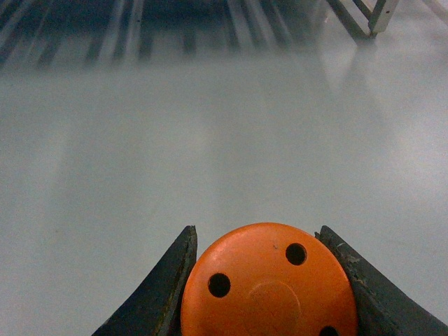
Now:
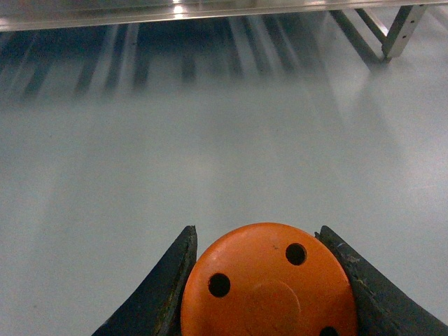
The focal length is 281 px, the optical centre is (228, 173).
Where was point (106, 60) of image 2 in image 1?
[113, 34]
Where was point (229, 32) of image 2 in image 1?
[227, 10]
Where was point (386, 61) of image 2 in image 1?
[372, 36]
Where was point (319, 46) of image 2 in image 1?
[311, 23]
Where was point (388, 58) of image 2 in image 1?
[374, 33]
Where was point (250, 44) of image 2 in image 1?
[247, 21]
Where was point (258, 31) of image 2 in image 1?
[255, 9]
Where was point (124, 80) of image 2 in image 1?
[130, 52]
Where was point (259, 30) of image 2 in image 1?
[255, 8]
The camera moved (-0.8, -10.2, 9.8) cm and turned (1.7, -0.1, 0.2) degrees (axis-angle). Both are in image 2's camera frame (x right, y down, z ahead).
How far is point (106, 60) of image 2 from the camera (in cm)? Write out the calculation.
Match in image 1: (113, 34)
Lens distortion: small
Corrected for the turn = (113, 34) rotated by (-1.7, 0.1, -0.2) degrees = (115, 45)
Shift in y = 45 - 60 = -15 px
Pixels from centre = 45 - 173 = -128 px
Depth = (focal length · move down - pixels from centre · move ahead) / shift = (281 · (-10.2) - (-128) · 9.8) / (-15) = (-2866.2 - (-1254.4)) / (-15) = -1611.8 / (-15) = 107.5 cm
